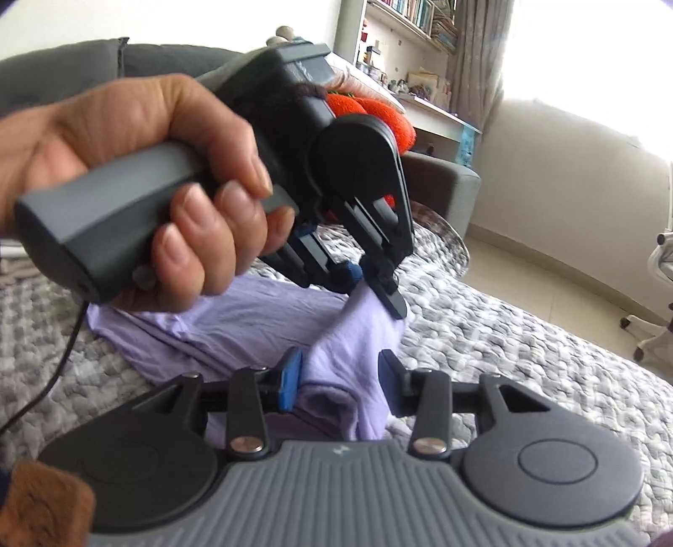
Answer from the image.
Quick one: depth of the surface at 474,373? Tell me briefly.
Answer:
Approximately 22.1 cm.
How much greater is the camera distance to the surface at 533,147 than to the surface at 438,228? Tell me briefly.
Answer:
95.3 cm, approximately.
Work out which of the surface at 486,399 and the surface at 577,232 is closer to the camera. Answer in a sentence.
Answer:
It looks like the surface at 486,399 is nearer.
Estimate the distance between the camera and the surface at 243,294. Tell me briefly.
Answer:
24.7 cm or so.
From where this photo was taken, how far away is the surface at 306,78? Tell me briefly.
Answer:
11.8 cm from the camera.
